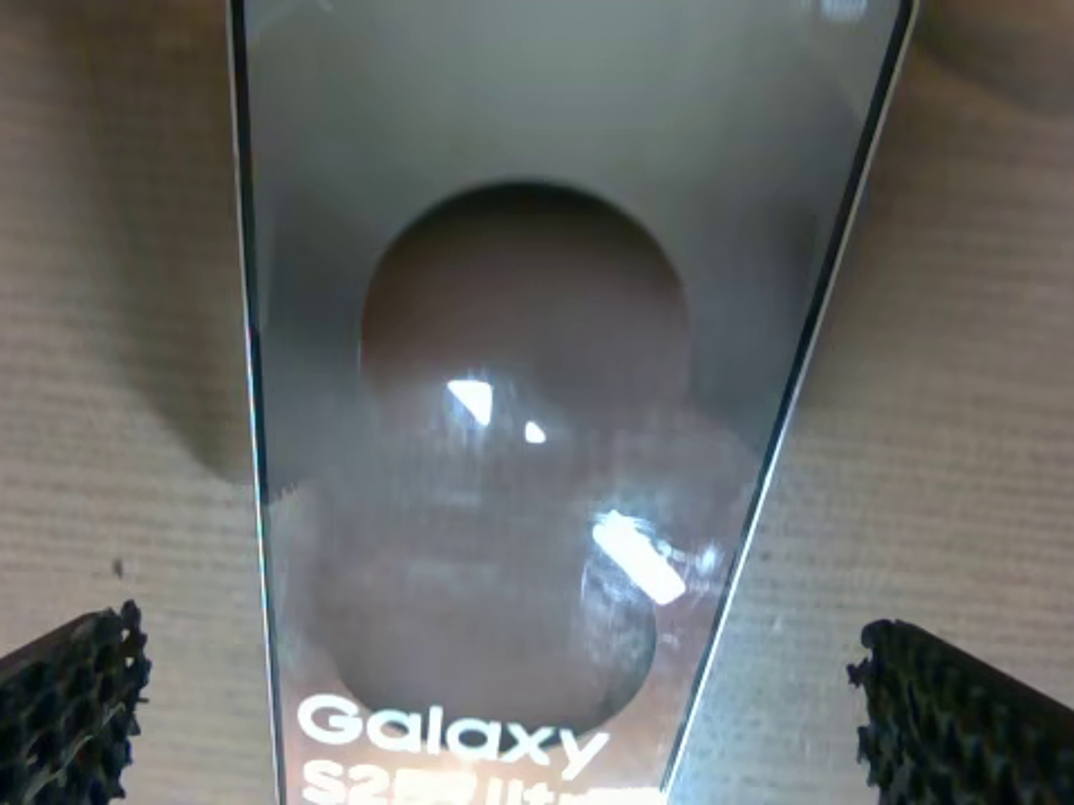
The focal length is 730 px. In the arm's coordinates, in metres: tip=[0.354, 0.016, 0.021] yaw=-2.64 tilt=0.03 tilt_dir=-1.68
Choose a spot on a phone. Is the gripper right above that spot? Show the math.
Phone: pixel (549, 175)
Where the gripper would land: (509, 552)
Offset right in the image ≈ 0.005 m
Offset up in the image ≈ 0.059 m
Image right, in the arm's axes = (cos(yaw), sin(yaw)) = (cos(-2.64), sin(-2.64)) = (-0.877, -0.481)
Image up, in the arm's axes = (-sin(yaw), cos(yaw)) = (0.481, -0.877)
Move = offset right × image right + offset up × image up = 0.005 × (-0.877, -0.481) + 0.059 × (0.481, -0.877) = (0.024, -0.054) m
Goal = tip + move = (0.354, 0.016) + (0.024, -0.054) = (0.378, -0.038) m
Distance to move = √(0.024² + (-0.054)²) = 0.059 m
Lined up (within 0.02 m)? 0.059 ≥ 0.02, so no
